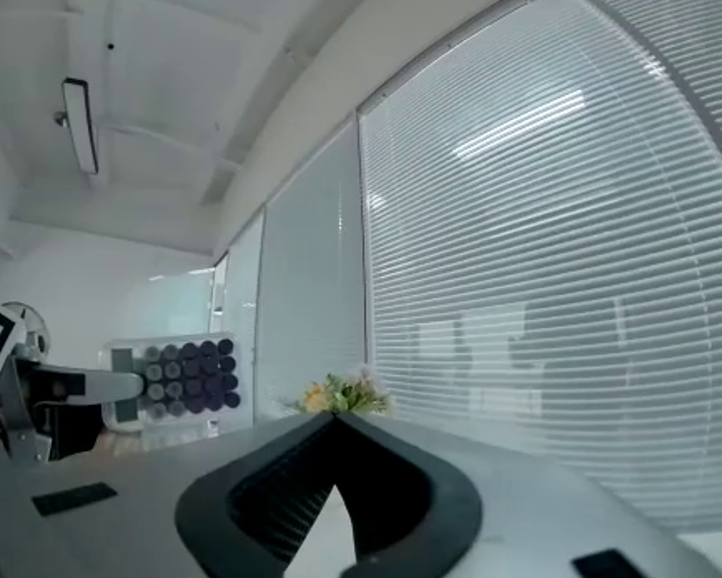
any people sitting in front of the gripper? No, nobody there.
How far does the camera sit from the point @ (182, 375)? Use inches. Approximately 8.6 inches.
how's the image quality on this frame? It's a bit soft and hazy with strong wide-angle distortion, but the main shapes are still readable.
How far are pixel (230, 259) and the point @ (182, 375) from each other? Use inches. Approximately 95.3 inches.
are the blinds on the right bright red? No, they're whitish grey.
